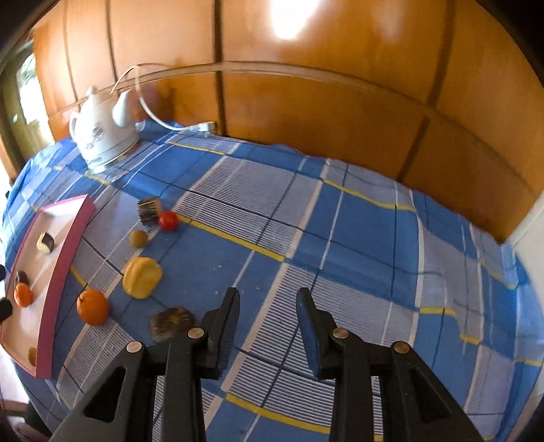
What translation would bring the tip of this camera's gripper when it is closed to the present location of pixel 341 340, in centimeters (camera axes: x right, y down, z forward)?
(2.9, 0.5, -5.7)

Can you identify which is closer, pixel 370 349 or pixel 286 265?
pixel 370 349

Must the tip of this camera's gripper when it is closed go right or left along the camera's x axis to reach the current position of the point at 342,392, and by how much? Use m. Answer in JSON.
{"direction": "right", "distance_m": 0.021}

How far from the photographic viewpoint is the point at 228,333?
8.4 centimetres

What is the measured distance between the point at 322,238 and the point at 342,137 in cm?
21.2

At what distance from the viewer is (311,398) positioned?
0.15 metres

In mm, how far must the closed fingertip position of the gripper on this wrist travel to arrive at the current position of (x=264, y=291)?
85

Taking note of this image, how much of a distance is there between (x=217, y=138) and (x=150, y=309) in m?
0.36

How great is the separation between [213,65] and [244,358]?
481mm

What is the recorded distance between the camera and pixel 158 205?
249 millimetres

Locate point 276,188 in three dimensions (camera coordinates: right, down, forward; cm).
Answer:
(1.3, -7.3, 30.4)

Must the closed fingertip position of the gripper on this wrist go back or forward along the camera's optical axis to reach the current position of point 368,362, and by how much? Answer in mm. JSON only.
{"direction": "back", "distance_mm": 72}

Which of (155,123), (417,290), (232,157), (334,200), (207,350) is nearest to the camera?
(207,350)

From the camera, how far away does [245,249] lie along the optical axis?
0.791ft

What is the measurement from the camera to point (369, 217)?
0.908ft

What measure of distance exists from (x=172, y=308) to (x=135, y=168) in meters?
0.31

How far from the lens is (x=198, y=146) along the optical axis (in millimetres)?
375

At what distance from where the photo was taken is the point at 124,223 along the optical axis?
0.26 metres

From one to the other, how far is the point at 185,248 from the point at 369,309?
0.735 ft

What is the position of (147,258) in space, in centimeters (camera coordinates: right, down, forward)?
(-12.8, 2.3, 19.6)

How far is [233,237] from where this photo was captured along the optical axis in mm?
250

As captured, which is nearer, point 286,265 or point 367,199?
point 286,265

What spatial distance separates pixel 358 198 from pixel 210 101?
1.165ft

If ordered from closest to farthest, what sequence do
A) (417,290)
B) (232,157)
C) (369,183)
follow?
(417,290) → (369,183) → (232,157)

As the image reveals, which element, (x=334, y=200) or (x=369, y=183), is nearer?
(x=334, y=200)

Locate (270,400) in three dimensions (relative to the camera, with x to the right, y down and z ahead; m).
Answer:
(0.003, 0.145, 0.144)

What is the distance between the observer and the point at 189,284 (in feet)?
0.69
